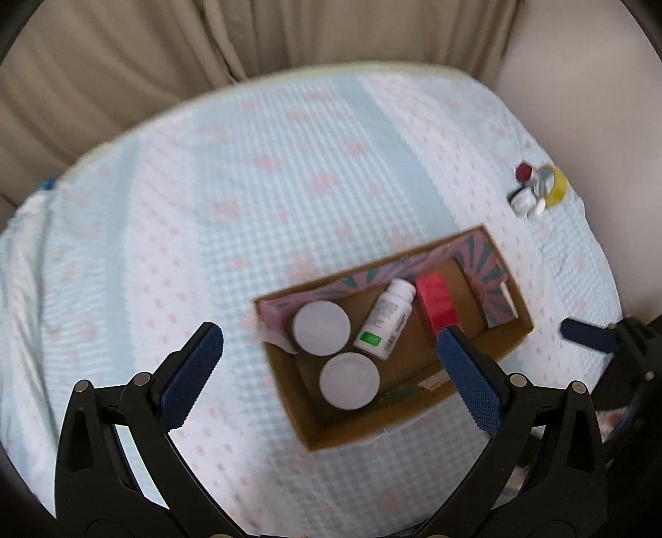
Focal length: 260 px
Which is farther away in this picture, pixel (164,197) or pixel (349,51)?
Pixel (349,51)
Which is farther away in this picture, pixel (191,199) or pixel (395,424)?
Pixel (191,199)
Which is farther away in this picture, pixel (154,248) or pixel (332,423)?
Pixel (154,248)
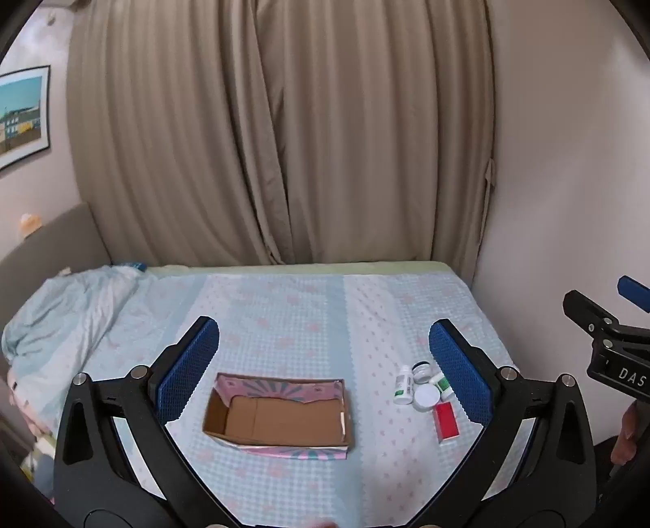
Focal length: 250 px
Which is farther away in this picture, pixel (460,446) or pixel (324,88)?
Pixel (324,88)
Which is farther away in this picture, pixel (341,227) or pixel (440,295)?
Pixel (341,227)
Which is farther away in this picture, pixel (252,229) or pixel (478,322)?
Pixel (252,229)
